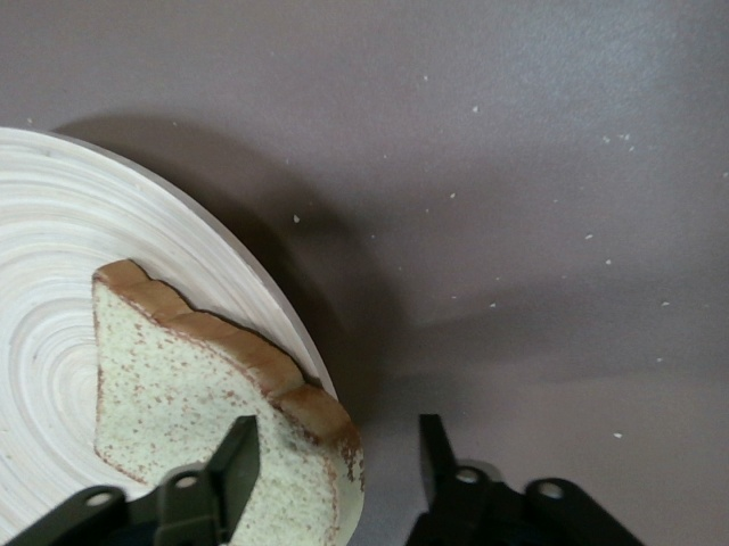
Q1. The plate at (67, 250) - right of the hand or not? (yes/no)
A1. No.

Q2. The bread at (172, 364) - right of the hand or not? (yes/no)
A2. No.

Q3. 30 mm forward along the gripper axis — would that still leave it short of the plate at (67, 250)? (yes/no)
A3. Yes.

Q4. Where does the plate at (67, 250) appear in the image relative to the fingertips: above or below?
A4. Above.

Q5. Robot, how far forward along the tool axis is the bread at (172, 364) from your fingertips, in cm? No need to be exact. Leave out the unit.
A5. 2

